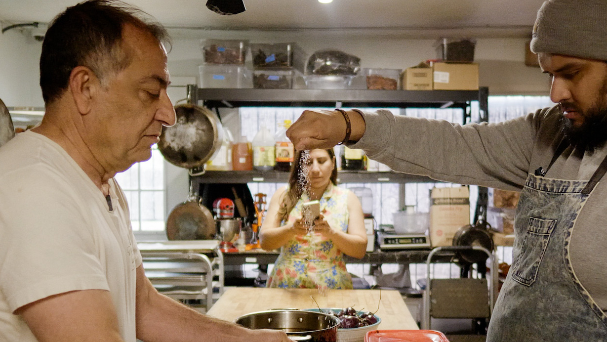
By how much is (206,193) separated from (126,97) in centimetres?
418

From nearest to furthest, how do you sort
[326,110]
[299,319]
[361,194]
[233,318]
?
[326,110], [299,319], [233,318], [361,194]

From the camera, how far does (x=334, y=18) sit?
17.7 feet

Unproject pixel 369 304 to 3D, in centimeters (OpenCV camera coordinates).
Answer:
(34, 68, 284)

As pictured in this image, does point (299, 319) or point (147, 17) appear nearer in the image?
point (147, 17)

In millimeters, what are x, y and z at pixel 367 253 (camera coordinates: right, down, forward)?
(550, 708, 4837)

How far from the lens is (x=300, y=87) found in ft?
17.4

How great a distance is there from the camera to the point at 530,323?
130 centimetres

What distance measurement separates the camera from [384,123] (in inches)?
64.3

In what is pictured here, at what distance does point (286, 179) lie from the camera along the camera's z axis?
5.08 meters

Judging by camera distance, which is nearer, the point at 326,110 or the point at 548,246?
the point at 548,246

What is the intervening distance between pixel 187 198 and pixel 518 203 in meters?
4.02

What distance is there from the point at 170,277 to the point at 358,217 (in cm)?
165

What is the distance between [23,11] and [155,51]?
4720 mm

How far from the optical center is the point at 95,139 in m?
1.26

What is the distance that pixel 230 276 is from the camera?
560cm

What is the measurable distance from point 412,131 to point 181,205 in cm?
369

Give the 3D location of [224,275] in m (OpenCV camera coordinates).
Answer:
(-0.74, 0.99, 5.41)

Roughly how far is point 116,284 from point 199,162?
3.44 m

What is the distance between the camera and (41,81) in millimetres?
1289

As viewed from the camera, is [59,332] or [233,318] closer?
[59,332]

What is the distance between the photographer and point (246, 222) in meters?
5.37

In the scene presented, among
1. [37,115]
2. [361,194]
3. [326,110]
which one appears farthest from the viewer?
[361,194]
